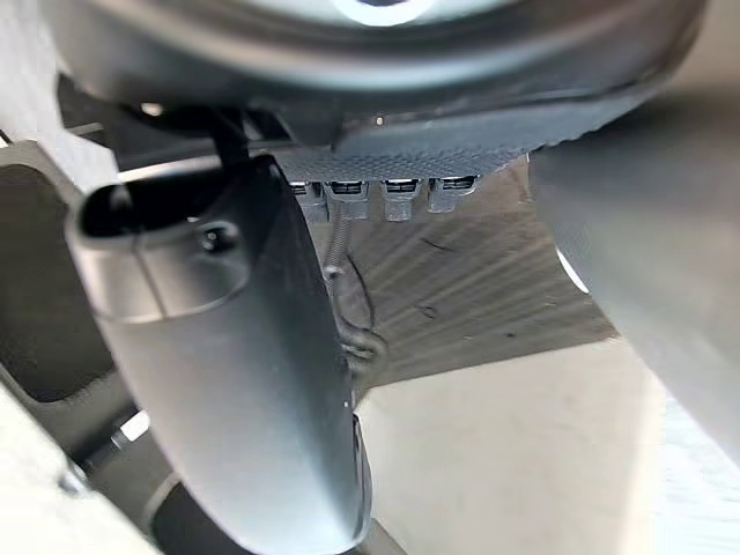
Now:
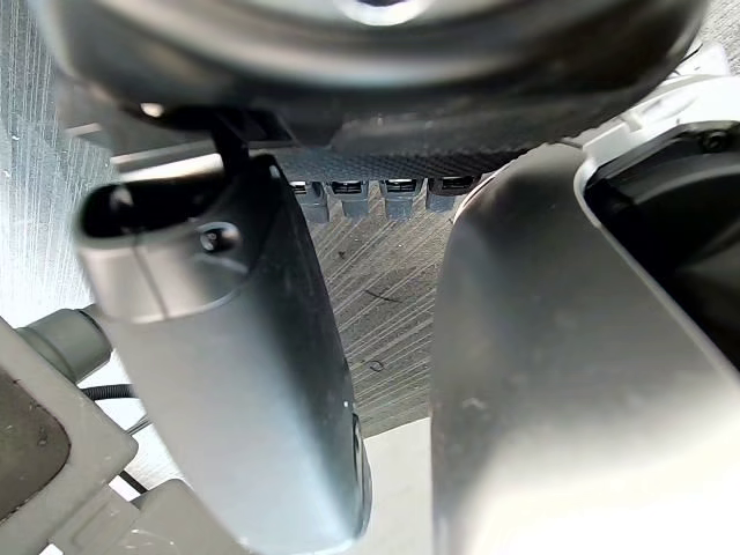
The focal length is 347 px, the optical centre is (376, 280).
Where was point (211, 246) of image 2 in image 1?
on the gripper
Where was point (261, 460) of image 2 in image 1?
moved
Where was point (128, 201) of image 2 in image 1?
on the gripper
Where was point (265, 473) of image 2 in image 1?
moved
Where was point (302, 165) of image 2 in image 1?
on the gripper
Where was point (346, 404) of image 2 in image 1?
on the gripper
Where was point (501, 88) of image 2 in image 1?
on the gripper
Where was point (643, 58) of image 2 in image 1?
on the gripper
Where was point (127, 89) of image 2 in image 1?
on the gripper
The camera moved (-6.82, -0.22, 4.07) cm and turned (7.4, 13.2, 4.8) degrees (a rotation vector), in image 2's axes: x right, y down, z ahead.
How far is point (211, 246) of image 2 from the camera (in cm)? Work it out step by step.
Match in image 1: it moves with the camera, so can't triangulate
Estimated depth: about 4.6 cm
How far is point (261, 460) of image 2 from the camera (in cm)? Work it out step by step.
Match in image 1: it moved, so can't triangulate
Estimated depth: about 6.0 cm
